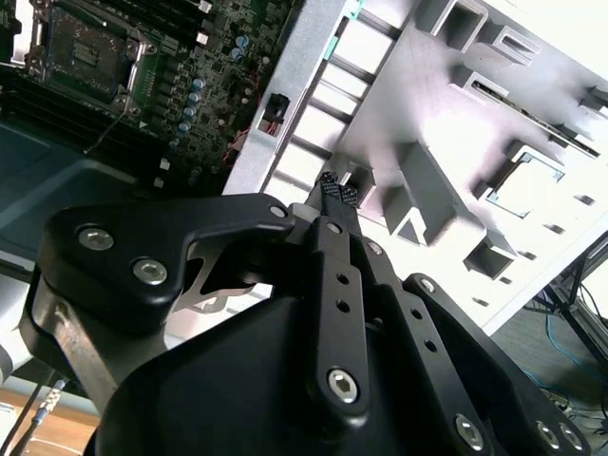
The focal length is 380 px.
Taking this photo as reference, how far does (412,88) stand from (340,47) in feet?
0.234

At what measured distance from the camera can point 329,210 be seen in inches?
5.46

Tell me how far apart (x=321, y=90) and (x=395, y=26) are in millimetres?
78

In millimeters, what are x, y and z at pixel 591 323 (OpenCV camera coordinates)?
(859, 289, 1107)

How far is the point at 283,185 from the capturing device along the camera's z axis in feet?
1.260

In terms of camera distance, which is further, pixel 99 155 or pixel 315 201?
pixel 99 155

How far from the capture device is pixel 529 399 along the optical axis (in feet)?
0.274

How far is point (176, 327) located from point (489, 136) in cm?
31.1

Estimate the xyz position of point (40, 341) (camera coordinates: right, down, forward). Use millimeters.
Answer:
(-58, 26, 83)

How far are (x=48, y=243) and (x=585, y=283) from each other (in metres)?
1.626

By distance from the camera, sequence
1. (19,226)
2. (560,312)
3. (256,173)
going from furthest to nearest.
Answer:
(560,312) → (19,226) → (256,173)

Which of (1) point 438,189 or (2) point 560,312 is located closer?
(1) point 438,189

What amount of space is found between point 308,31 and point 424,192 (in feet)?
0.572

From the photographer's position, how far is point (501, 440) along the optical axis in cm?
8.0

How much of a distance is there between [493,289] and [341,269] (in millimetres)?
417

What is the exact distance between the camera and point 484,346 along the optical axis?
0.097 meters

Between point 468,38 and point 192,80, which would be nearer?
point 468,38

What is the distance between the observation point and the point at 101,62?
306 millimetres

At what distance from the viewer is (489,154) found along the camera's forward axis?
353 millimetres

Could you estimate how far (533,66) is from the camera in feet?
1.018

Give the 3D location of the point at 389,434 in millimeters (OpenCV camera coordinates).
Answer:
(16, 37, 66)

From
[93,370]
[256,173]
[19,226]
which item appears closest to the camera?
[93,370]

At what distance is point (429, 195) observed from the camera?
28.3cm
